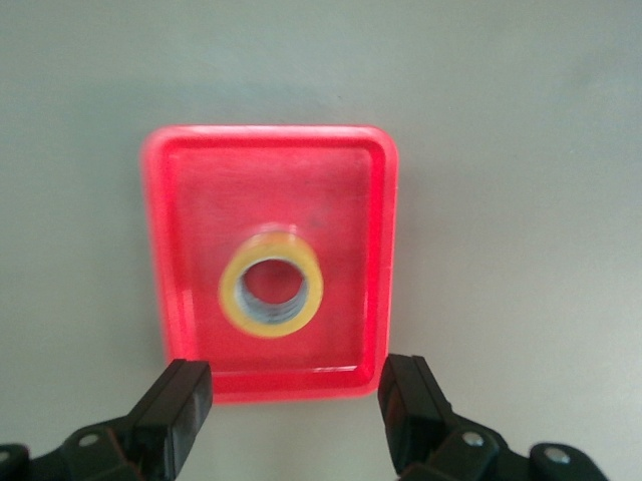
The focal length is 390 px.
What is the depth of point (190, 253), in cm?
45.6
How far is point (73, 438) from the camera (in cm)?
10.6
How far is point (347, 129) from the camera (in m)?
0.413
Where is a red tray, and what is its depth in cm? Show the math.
Pixel: (273, 212)
Opposite edges: (269, 126), (269, 400)
Apparent span = 400 − 126 = 274 px
Real span ≈ 33.2 cm
Depth = focal length × real span ÷ apparent span = 390 × 33.2 ÷ 274 = 47.3 cm
